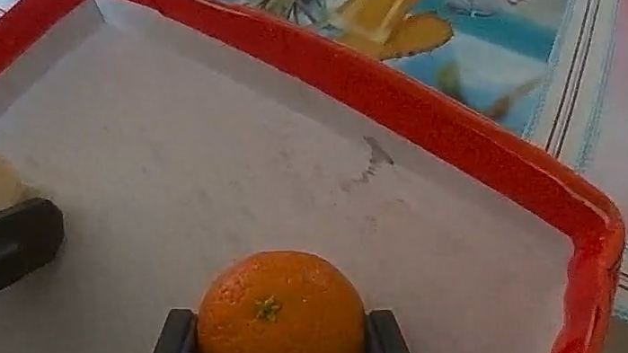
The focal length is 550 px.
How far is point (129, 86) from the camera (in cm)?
18.0
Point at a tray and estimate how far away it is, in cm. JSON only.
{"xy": [191, 131], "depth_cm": 16.7}
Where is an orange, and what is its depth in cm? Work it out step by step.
Location: (281, 322)
Edge pixels: (197, 332), (364, 332)
Size in the image = 364 - 197 = 167 px
Real size: about 3.4 cm
Distance = focal length * real size / size in the image = 550 * 3.4 / 167 = 11.2 cm
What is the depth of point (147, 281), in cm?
14.2
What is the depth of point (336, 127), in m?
0.157
